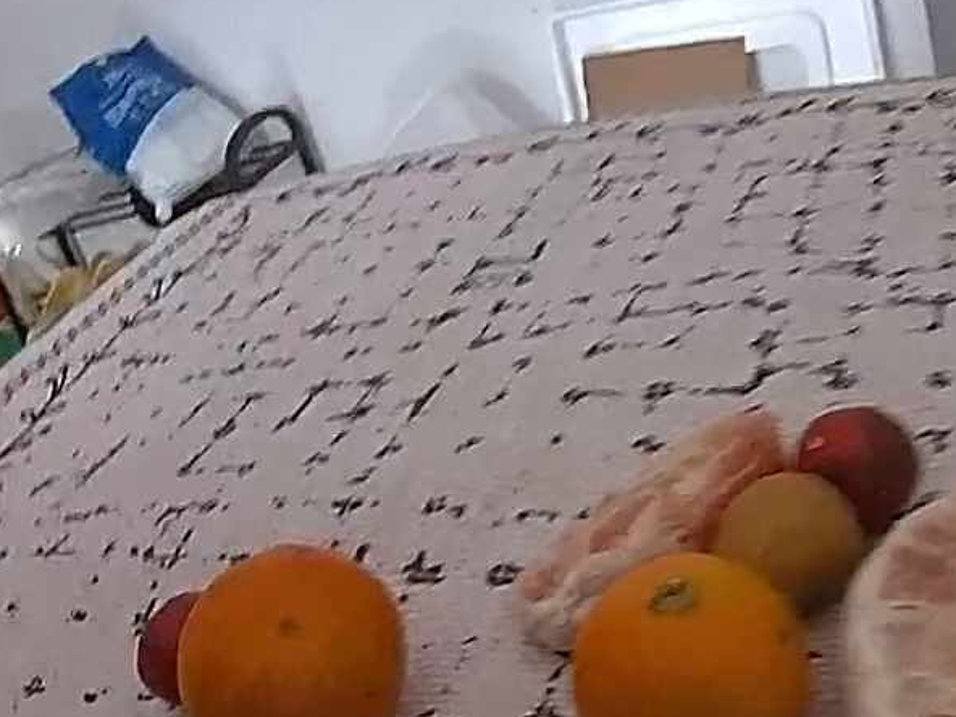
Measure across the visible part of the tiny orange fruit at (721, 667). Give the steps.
Actual size ~ 3.7 cm
Edges: (572, 671), (809, 666)
Size in the image = sqrt((809 - 572)**2 + (671 - 666)**2) = 237 px
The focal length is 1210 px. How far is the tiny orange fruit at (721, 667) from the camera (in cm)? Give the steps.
Depth = focal length * actual size / size in the image = 1210 * 3.7 / 237 = 18.9 cm
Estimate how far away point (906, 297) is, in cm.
30.1
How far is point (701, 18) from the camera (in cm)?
160.6
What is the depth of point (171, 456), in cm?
33.6
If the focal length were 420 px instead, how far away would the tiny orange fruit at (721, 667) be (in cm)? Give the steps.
Depth = focal length * actual size / size in the image = 420 * 3.7 / 237 = 6.6 cm
